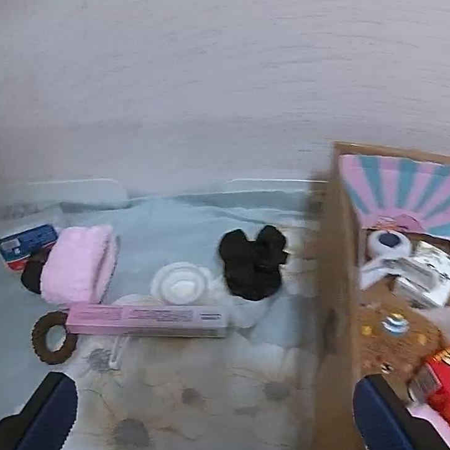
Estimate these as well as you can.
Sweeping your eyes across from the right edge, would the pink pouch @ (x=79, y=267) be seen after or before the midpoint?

after

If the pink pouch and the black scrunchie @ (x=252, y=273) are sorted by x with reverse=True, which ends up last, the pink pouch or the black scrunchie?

the pink pouch

